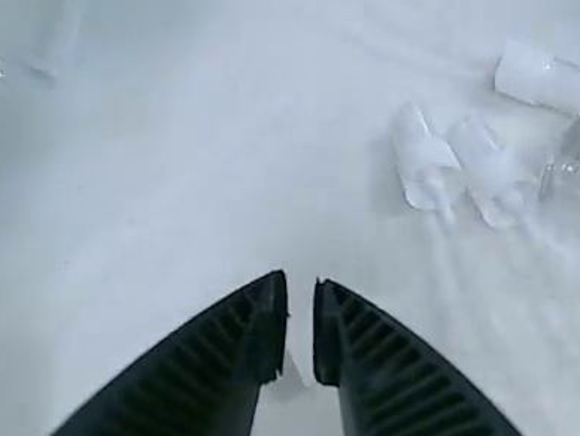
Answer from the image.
Query: Which is the far one, the spot at (118, 338) or the spot at (513, 23)?
Result: spot at (513, 23)
Query: The spot at (498, 233): how much farther than the spot at (440, 391) in meters? Number only.
Result: 0.133
Query: Guess how far the spot at (67, 300) is from the lens. Report lengths in meters. Number only.
Result: 0.270
Query: I need to know which of the spot at (121, 178) and the spot at (565, 297) is farther from the camera.
Result: spot at (121, 178)
